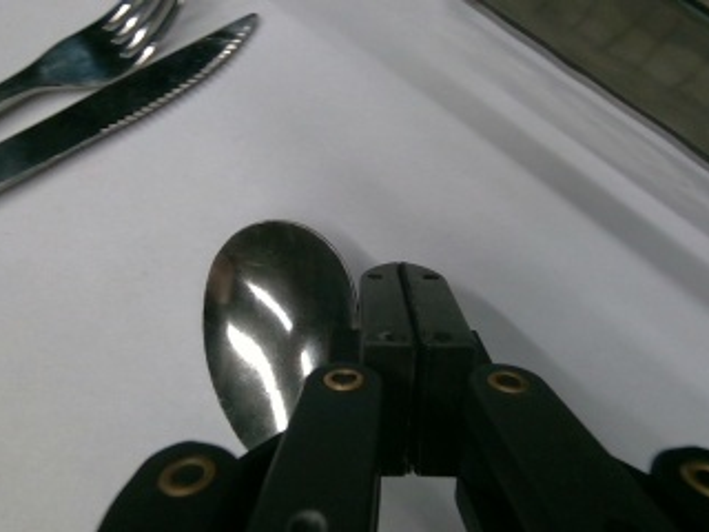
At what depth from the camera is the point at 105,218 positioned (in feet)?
0.413

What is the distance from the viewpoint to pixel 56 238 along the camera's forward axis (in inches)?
4.93

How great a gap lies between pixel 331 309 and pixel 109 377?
6.1 centimetres

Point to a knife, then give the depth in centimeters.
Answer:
(80, 118), 13.2 centimeters

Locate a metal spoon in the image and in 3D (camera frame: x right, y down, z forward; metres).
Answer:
[269, 318], at (-0.016, 0.010, 0.089)

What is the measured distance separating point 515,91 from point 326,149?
0.052m

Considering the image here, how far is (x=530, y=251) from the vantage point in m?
0.114

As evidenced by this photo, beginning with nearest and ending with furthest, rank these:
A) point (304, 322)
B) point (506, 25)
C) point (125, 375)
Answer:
point (304, 322)
point (125, 375)
point (506, 25)

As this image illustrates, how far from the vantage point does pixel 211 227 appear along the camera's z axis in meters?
0.123

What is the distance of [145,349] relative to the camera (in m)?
0.114

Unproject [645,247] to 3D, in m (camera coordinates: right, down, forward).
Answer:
(0.068, -0.004, 0.112)

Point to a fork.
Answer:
(47,67)

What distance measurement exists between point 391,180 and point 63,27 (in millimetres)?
116

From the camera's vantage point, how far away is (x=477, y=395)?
0.213 ft

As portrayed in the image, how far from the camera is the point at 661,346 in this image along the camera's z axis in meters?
0.105

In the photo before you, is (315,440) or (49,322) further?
(49,322)

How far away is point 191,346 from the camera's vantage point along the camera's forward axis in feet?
0.371

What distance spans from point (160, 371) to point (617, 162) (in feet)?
0.399

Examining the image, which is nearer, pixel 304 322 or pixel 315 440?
pixel 315 440

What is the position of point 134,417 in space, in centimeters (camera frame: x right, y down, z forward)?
(-5.0, 3.5, 10.9)
